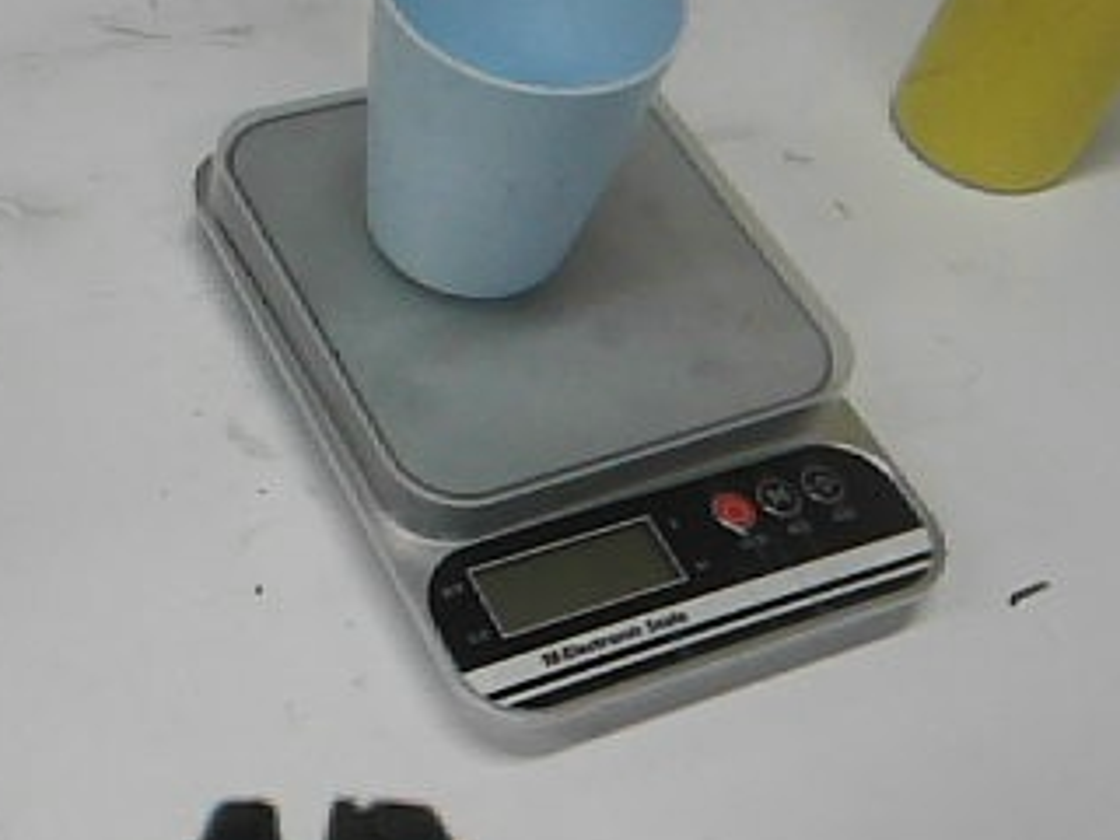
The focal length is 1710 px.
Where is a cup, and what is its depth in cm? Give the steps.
Location: (530, 15)
Edge pixels: (374, 29), (626, 150)
Size in pixels = √((626 - 374)² + (150 - 29)²) = 280 px
Real size ≈ 6.8 cm
Distance = focal length · real size / size in pixels = 1710 · 6.8 / 280 = 41.5 cm
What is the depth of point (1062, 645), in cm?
46.8
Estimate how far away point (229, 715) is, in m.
0.419
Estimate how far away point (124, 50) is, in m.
0.555
